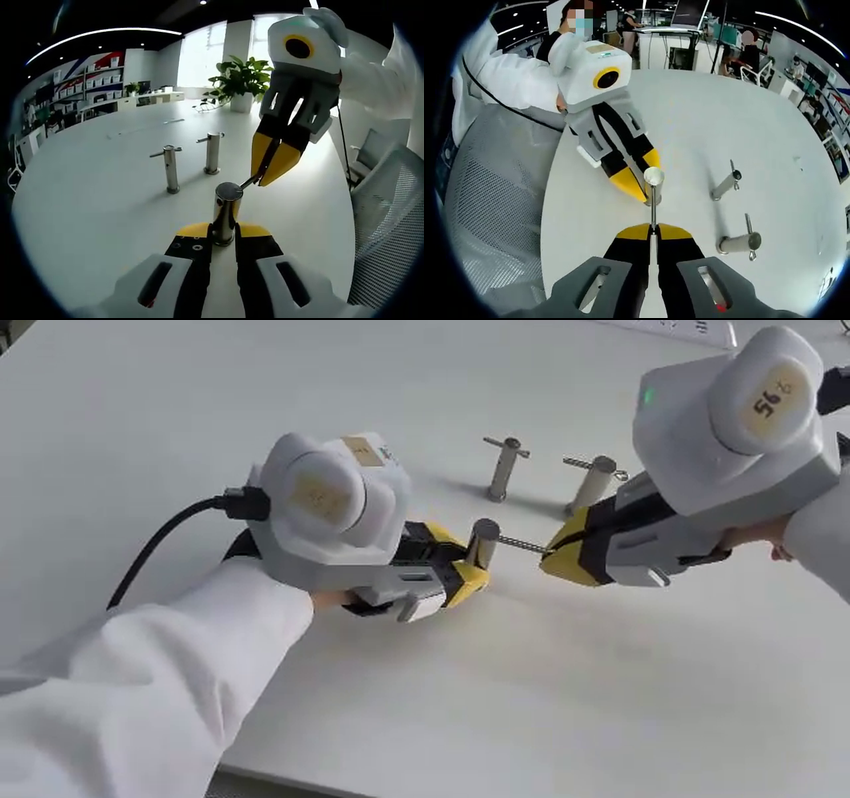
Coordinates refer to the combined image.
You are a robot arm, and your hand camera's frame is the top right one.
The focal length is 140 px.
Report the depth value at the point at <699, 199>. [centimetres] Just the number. 18.1
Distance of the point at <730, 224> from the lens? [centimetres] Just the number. 15.6
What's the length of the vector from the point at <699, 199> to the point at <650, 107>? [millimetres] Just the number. 217
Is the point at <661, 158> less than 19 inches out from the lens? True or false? true
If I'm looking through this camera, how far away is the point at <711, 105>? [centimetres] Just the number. 31.0
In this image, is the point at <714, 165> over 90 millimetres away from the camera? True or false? true
